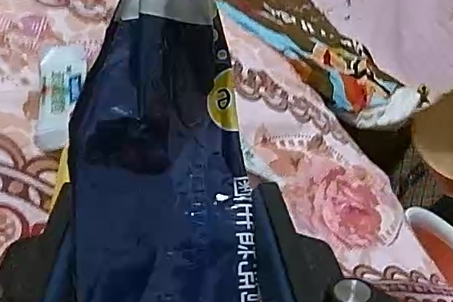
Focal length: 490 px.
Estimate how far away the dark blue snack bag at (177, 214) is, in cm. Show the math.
Real span ~ 3.9 cm
Endpoints: (73, 221), (252, 209)
Span in pixels = sqrt((252 - 73)**2 + (221 - 209)**2) = 179 px
Distance from the camera = focal length * real span / span in pixels = 490 * 3.9 / 179 = 10.7 cm
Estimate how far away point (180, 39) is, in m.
0.12
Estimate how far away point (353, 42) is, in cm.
142.9
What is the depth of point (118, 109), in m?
0.11
